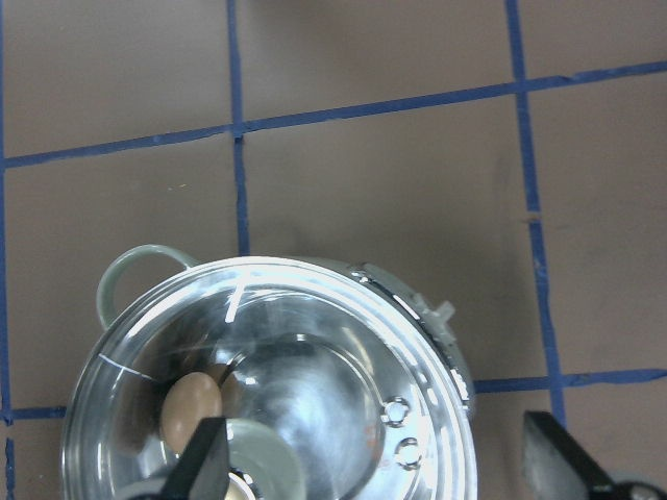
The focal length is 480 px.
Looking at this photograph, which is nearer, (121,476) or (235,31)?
(121,476)

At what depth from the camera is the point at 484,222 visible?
1.287ft

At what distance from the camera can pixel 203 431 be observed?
13.4 centimetres

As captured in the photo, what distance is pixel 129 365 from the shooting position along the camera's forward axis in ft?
1.007

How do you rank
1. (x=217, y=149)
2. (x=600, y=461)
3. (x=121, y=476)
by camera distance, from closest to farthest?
(x=121, y=476), (x=600, y=461), (x=217, y=149)

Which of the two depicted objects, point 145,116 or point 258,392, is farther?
point 145,116

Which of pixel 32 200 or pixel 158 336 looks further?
pixel 32 200

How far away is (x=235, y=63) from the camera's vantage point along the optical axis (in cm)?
43.9

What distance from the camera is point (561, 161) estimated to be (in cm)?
38.6

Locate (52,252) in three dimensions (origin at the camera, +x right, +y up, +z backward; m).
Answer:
(-0.266, -0.002, -0.455)

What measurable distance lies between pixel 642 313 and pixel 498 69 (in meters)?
0.223

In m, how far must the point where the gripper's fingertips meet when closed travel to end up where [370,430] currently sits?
0.203

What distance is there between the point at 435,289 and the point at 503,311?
56mm

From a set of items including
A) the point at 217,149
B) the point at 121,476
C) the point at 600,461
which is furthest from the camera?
the point at 217,149

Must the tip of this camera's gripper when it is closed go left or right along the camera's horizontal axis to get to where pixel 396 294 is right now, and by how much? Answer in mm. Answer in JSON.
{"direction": "right", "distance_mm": 24}

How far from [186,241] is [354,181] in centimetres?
16.0

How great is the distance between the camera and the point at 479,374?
1.259 ft

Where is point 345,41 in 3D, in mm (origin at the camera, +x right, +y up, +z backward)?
(9, 182, -423)

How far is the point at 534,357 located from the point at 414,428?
118 millimetres

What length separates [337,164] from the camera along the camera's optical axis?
1.365 feet

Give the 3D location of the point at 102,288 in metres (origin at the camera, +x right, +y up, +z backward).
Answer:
(-0.150, -0.024, -0.312)

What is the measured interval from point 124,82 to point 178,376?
11.09 inches

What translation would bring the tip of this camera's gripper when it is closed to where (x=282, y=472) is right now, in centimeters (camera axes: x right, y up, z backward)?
(-3.7, -5.1, -7.5)

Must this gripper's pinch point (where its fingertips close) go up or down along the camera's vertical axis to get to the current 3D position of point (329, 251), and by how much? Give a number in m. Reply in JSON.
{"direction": "up", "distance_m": 0.056}

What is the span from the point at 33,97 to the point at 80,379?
321 millimetres

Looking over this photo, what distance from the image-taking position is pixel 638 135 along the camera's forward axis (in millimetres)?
378

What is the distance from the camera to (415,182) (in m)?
0.404
